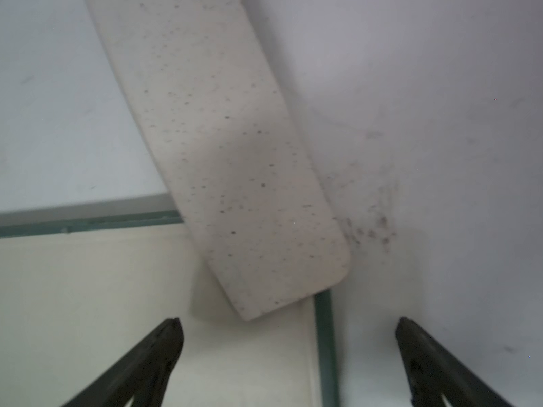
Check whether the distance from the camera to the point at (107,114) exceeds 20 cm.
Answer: no
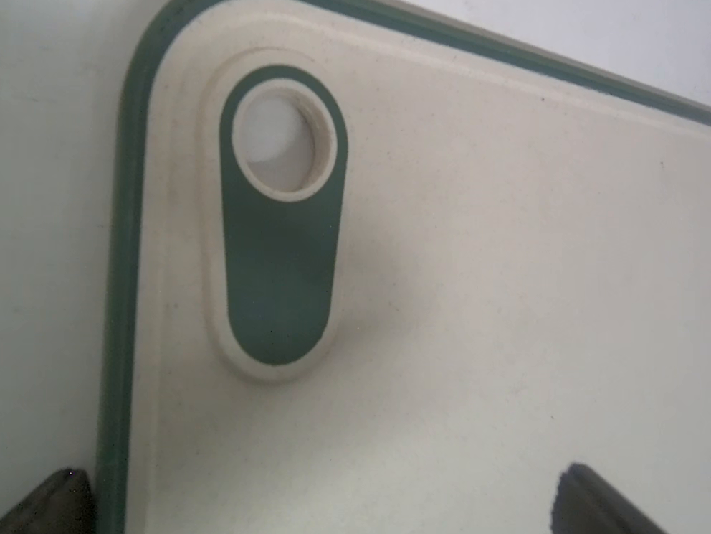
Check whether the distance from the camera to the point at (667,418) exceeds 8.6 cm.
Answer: yes
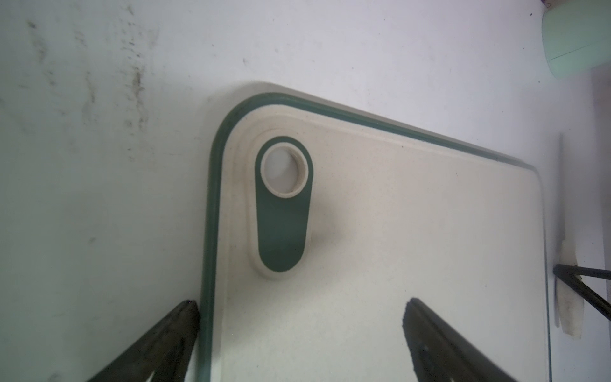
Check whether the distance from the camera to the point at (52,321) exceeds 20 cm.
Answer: no
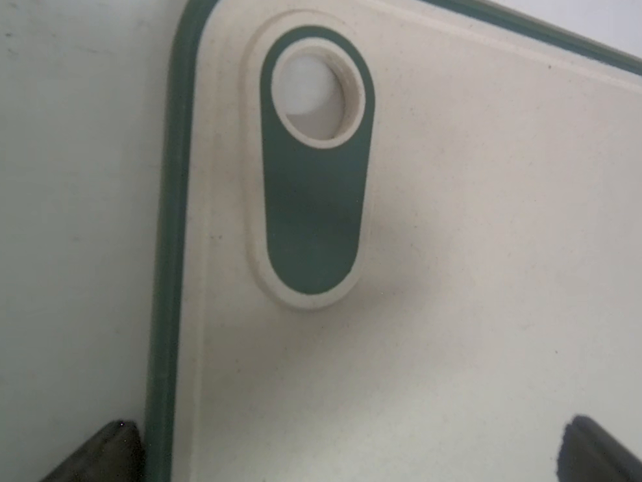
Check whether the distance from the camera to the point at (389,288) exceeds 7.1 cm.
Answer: yes
